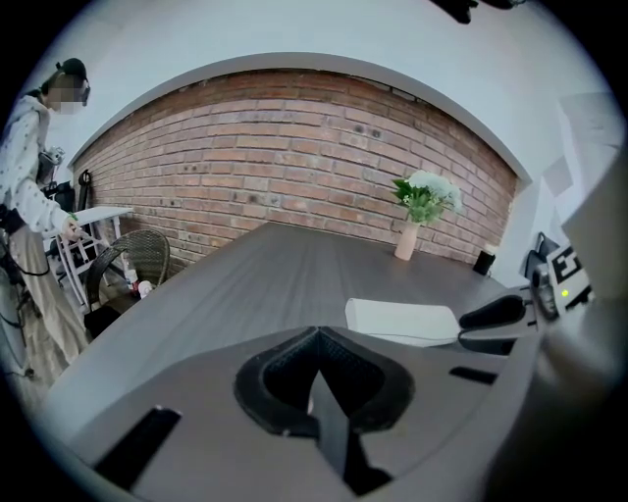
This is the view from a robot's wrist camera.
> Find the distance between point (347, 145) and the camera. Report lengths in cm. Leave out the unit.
50.1
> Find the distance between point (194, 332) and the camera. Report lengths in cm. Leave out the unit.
11.7
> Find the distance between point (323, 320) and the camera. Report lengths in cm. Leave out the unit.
17.7
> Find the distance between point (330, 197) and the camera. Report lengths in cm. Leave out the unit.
57.6
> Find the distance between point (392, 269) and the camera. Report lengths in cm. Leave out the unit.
37.3
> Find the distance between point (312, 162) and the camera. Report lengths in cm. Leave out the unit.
53.0
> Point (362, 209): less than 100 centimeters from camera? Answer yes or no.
yes
